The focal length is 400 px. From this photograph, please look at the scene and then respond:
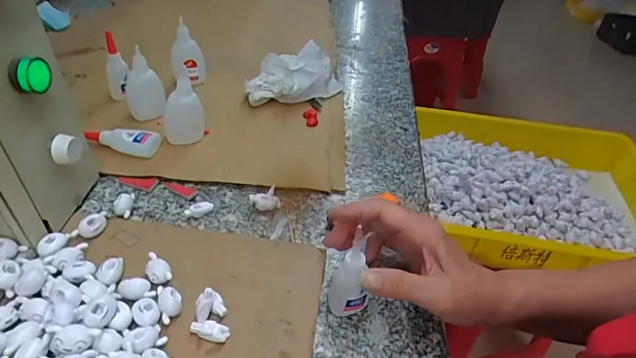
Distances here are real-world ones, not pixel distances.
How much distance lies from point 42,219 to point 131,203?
74 millimetres

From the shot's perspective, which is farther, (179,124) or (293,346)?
(179,124)

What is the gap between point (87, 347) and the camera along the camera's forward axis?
0.907 ft

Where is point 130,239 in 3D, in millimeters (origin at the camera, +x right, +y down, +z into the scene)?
(-174, 56, 376)

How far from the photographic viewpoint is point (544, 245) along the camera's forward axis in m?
0.665

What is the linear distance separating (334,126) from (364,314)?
271 millimetres

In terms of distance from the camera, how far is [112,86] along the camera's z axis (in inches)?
21.30

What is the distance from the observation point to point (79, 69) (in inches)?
23.54

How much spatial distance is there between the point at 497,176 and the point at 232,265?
61.7cm

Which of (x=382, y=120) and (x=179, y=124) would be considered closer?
(x=179, y=124)

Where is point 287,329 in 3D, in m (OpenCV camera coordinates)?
(-0.024, 0.118, 0.318)

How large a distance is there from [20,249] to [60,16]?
0.558m

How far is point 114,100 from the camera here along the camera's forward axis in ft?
1.794

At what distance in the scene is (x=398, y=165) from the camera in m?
0.498

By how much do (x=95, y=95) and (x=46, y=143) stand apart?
24.3 cm

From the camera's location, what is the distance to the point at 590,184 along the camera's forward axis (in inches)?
36.97

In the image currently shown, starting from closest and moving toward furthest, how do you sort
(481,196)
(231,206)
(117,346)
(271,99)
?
1. (117,346)
2. (231,206)
3. (271,99)
4. (481,196)

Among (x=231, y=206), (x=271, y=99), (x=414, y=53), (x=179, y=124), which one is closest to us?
(x=231, y=206)

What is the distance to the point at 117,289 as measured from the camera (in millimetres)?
329

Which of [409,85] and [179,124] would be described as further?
[409,85]

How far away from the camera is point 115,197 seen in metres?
0.424

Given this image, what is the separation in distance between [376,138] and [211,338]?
0.329 metres

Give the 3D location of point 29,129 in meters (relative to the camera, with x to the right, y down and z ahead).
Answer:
(-0.236, -0.040, 0.330)
